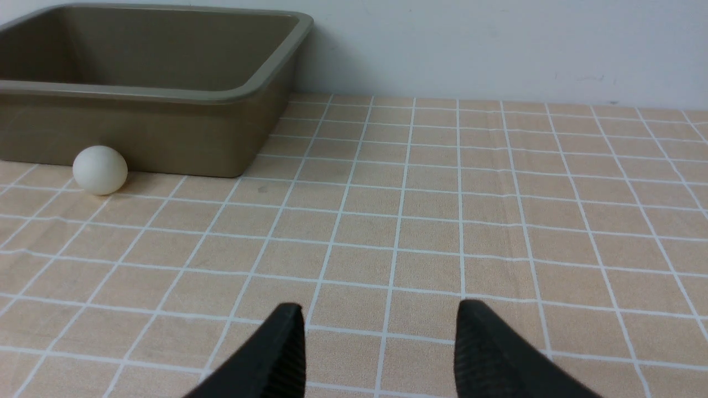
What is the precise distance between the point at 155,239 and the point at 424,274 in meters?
0.202

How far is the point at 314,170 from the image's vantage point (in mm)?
458

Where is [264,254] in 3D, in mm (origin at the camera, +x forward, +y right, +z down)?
(363, -73, 33)

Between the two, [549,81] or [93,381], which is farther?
[549,81]

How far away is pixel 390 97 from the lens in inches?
23.30

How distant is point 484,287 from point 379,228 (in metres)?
0.094

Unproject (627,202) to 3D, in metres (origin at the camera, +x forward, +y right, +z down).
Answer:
(0.416, 0.217, -0.005)

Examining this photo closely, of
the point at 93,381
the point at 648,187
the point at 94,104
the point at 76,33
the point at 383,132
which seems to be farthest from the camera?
the point at 76,33

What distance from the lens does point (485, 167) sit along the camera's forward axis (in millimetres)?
463

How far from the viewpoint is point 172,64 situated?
570 millimetres

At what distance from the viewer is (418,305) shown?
323 millimetres

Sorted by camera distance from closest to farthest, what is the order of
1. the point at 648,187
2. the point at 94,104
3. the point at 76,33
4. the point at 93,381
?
the point at 93,381 < the point at 94,104 < the point at 648,187 < the point at 76,33

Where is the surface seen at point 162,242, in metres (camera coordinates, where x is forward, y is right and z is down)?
(0.374, -0.150, 0.025)

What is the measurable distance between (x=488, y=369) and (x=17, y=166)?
506 mm

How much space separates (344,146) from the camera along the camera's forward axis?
19.45 inches

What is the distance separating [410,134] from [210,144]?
0.205 m

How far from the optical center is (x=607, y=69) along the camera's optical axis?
1.794ft

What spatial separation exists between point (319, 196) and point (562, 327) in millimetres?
213

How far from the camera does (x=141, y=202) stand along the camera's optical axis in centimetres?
41.6

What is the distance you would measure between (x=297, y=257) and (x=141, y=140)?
0.173 meters

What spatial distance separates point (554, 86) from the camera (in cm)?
56.5

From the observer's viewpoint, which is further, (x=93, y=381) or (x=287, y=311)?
(x=93, y=381)
